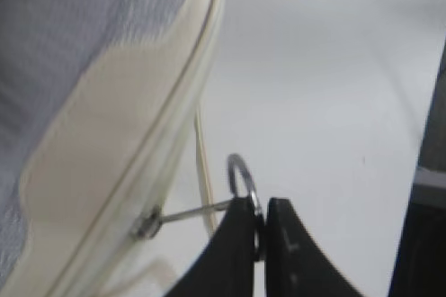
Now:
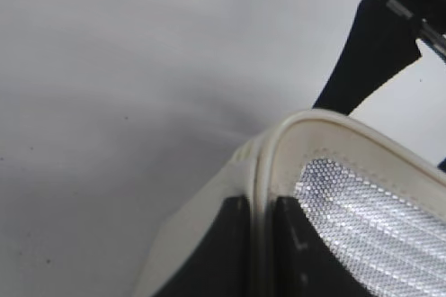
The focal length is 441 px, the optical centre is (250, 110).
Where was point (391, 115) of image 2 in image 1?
out of view
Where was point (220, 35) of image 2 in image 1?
out of view
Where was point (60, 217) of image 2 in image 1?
out of view
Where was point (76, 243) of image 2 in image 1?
out of view
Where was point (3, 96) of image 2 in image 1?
out of view
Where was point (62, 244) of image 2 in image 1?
out of view
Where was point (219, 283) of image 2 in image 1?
on the gripper
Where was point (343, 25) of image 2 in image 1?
out of view
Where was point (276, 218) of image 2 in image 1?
on the gripper
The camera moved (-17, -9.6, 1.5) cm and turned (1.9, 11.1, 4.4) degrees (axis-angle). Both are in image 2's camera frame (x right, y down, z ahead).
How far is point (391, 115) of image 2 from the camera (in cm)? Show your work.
Match in image 1: out of view, so can't triangulate
Depth ≈ 33.4 cm
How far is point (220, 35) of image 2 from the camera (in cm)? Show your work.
Match in image 1: out of view, so can't triangulate
Depth ≈ 31.1 cm
